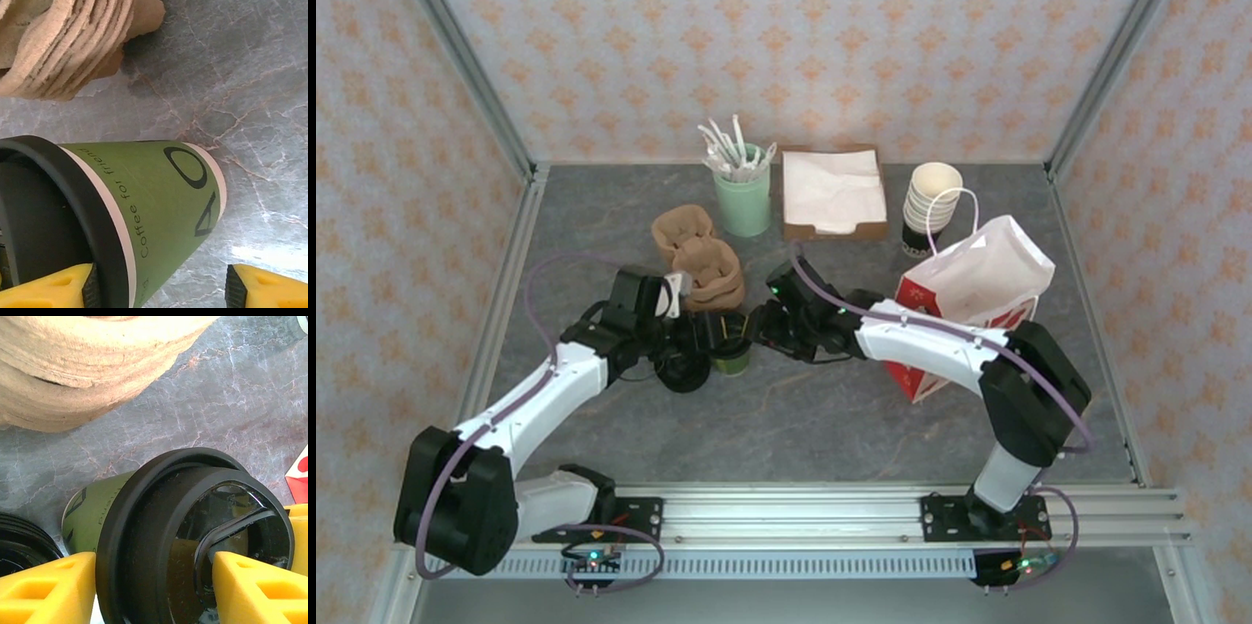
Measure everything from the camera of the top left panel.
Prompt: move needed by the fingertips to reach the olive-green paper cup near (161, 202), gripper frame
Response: 0.1 inches to the left, 0.2 inches up and 1.3 inches forward to get there.

